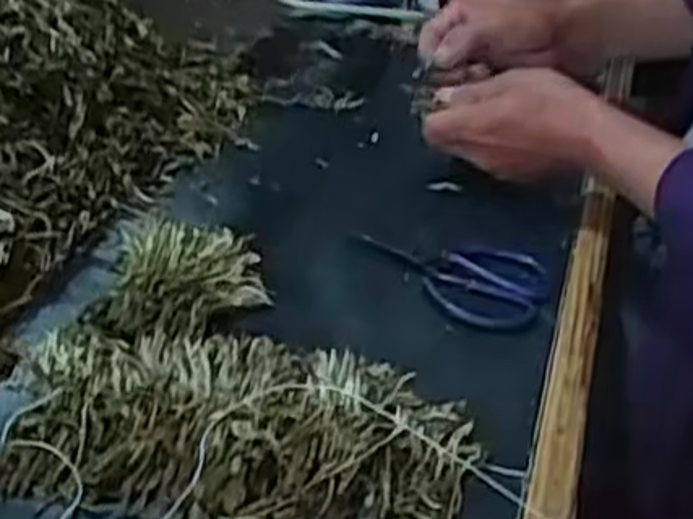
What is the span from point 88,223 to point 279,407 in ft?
0.768

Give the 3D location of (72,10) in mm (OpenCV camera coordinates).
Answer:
(-215, -195, 796)

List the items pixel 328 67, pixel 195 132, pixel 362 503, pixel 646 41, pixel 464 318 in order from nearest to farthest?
pixel 362 503
pixel 464 318
pixel 195 132
pixel 646 41
pixel 328 67

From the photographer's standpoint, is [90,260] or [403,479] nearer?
[403,479]

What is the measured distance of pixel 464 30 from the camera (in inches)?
33.68

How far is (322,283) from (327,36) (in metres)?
0.479

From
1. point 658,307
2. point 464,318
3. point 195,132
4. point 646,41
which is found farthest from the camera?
point 646,41

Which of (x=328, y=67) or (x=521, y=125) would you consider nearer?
(x=521, y=125)

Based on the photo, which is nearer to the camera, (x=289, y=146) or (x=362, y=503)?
(x=362, y=503)

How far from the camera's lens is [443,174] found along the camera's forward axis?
84.1 cm

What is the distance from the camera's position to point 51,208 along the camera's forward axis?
681 millimetres

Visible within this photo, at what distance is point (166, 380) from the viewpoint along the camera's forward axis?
0.579m

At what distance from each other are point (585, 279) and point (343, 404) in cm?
24.7

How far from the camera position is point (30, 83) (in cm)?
72.5

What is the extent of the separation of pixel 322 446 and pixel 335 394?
0.119ft

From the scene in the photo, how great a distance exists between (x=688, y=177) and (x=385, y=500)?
0.320 metres

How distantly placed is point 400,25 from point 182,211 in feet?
1.375

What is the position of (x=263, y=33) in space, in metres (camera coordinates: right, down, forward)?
(-0.091, -0.248, 1.122)

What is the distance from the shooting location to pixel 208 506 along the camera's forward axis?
52.7cm

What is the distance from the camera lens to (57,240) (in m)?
0.684

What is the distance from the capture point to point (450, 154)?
828mm

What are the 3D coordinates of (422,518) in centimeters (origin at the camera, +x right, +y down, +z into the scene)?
(4.0, 13.5, 53.2)

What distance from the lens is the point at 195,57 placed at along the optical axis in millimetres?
1010
